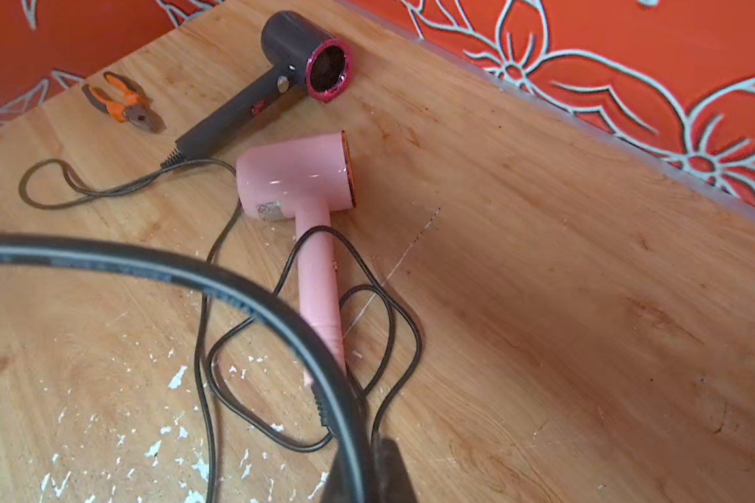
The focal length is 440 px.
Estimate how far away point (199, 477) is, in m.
0.339
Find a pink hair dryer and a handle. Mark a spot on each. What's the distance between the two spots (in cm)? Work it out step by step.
Pink hair dryer: pixel (292, 175), depth ≈ 42.3 cm
Handle: pixel (210, 132), depth ≈ 51.6 cm
Offset across the image ≈ 12.6 cm
Depth offset = 51.6 − 42.3 = 9.3 cm
Total distance = √(offset across the image² + depth offset²) = √(12.6² + 9.3²) = 15.7 cm
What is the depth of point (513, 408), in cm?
34.7
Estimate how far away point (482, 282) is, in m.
0.412
